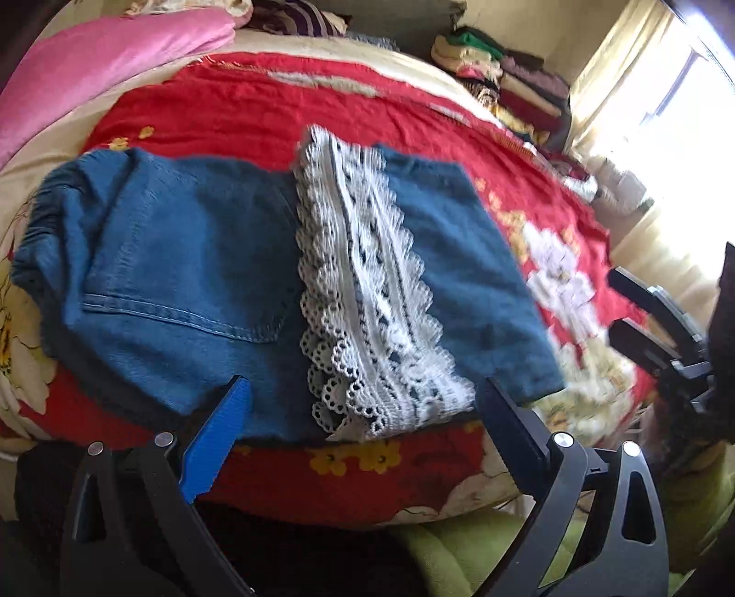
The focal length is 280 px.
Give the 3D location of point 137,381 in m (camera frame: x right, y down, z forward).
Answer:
(-0.085, 0.029, 0.077)

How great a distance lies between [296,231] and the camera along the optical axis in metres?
0.15

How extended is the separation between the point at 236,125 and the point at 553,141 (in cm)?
201.1

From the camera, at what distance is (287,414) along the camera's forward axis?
114 millimetres

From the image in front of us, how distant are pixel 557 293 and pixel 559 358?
0.08 m

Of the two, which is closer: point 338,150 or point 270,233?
point 270,233

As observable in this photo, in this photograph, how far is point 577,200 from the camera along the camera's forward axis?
443 mm

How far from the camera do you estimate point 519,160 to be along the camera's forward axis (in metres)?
0.43

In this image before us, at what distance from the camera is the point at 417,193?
0.21 meters

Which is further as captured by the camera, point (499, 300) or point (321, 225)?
point (499, 300)

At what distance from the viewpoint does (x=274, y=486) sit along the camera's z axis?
4.49 inches

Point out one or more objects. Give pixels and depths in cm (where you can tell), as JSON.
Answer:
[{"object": "red floral bedspread", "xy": [285, 105], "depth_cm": 25.3}, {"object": "white lace hem", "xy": [368, 295]}, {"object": "bright window", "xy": [681, 101]}]

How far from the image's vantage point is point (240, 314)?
0.12 metres

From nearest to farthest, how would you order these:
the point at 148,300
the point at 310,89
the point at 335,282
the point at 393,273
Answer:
the point at 148,300 → the point at 335,282 → the point at 393,273 → the point at 310,89

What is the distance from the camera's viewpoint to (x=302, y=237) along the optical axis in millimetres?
147

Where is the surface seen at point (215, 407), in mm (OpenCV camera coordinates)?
(-51, 35, 82)

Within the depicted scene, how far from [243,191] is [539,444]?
7.46 inches

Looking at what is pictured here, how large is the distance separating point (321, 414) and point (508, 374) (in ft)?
0.38
